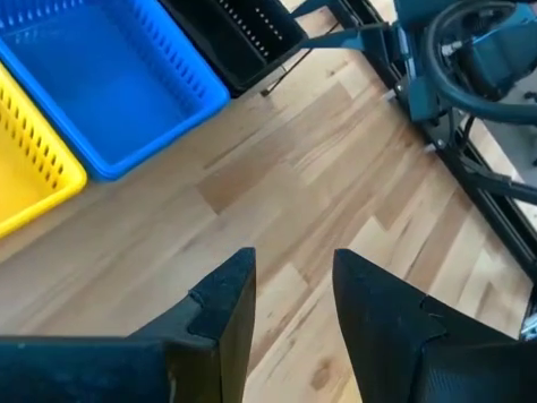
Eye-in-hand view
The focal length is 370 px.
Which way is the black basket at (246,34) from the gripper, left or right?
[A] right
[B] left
B
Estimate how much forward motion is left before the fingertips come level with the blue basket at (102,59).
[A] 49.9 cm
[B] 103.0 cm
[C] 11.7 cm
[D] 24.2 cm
D
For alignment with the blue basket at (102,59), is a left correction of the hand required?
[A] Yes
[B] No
A
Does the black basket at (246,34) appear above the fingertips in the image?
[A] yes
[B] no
A
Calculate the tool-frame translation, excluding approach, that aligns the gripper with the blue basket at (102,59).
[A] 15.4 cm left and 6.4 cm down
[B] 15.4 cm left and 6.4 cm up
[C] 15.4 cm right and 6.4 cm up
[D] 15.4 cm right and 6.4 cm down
B
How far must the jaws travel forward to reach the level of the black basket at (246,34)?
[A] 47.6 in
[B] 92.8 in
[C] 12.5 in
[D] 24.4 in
C
